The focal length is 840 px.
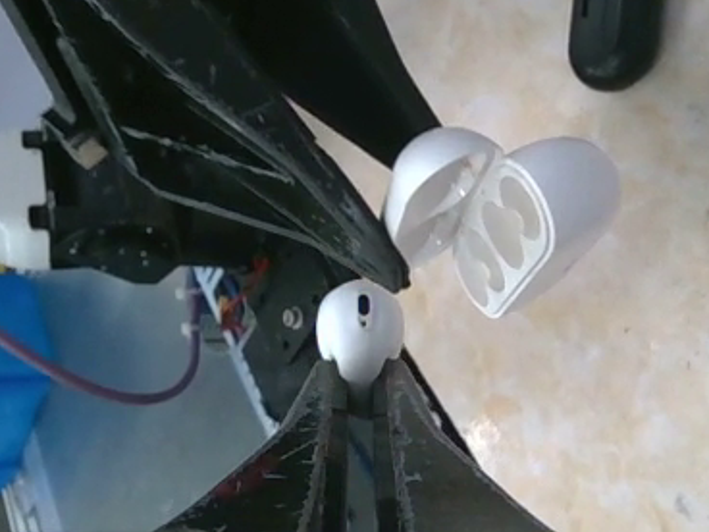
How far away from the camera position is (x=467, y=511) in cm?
8.1

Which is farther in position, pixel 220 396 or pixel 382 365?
pixel 220 396

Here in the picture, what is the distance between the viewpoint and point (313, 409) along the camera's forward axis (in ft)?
0.37

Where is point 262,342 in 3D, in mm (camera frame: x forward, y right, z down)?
(549, -59, 49)

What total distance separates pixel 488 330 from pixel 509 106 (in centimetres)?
11.0

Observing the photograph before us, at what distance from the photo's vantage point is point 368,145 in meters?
0.22

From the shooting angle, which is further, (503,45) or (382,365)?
(503,45)

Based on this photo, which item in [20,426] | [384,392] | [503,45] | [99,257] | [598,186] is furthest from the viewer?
[20,426]

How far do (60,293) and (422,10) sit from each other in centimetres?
53.3

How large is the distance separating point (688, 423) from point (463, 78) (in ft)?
0.67

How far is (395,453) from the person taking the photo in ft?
0.32

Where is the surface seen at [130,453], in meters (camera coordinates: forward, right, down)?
(0.702, -0.186, 0.156)

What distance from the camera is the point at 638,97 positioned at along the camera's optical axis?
1.143ft

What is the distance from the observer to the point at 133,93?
0.20 meters

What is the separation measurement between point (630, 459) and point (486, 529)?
11.63 inches

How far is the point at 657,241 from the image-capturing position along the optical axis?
0.34m

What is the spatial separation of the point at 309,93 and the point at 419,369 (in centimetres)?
24.7

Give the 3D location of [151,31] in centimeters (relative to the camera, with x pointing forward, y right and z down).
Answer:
(17.1, -4.1, -4.8)

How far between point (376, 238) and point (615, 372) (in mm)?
198

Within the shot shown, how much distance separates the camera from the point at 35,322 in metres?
0.85

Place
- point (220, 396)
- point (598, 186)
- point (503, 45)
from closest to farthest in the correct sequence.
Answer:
point (598, 186)
point (503, 45)
point (220, 396)

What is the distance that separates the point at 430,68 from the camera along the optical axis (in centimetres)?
44.9

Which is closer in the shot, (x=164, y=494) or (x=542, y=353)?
(x=542, y=353)
